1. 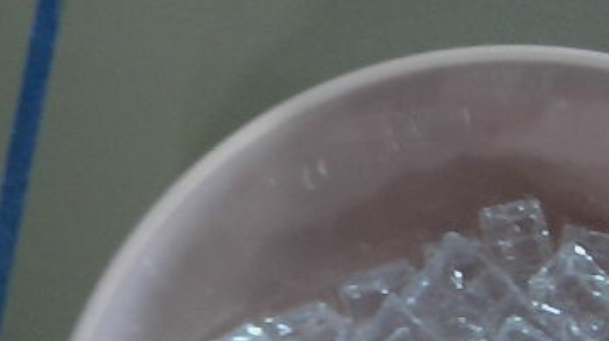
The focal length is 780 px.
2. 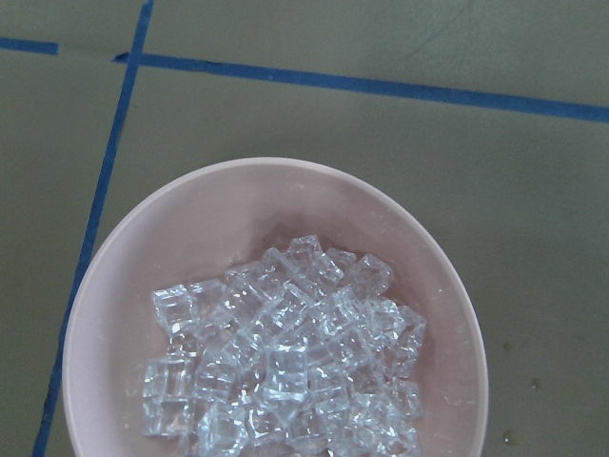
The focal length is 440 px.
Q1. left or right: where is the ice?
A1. Left.

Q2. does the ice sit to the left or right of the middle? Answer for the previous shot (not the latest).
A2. Right.

